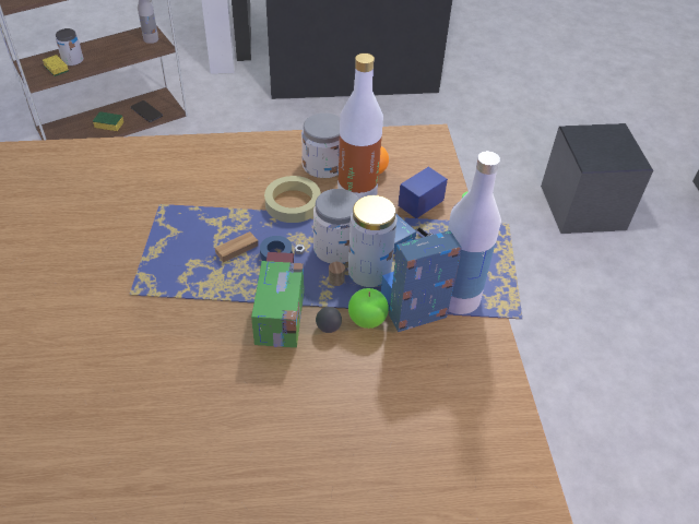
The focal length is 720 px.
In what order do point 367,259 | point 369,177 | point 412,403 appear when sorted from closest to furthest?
point 412,403
point 367,259
point 369,177

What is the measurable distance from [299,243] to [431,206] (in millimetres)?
266

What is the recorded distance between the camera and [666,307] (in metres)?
2.44

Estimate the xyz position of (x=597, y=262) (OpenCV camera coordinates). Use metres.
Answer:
(0.874, 0.002, 2.571)

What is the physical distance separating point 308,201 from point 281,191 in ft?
0.19

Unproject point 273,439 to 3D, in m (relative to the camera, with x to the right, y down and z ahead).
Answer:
(-0.110, 0.257, 1.043)

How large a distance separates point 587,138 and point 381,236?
5.504 ft

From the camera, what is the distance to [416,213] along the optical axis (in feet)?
4.43

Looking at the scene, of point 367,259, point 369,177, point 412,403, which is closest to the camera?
point 412,403

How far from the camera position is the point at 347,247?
1.24 meters

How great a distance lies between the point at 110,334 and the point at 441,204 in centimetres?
65.2

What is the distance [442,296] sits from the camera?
1.15m

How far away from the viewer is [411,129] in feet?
5.10

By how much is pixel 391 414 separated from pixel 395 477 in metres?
0.10

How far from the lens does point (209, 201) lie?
1380 mm

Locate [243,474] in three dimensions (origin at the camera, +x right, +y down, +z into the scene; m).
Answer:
(-0.149, 0.297, 1.005)

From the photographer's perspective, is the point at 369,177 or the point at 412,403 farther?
the point at 369,177

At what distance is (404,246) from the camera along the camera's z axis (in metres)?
1.07

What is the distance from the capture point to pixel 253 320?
3.620 ft

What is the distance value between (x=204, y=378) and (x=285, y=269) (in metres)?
0.21

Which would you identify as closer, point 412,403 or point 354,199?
point 412,403

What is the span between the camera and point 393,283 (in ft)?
3.73

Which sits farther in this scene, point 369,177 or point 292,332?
point 369,177
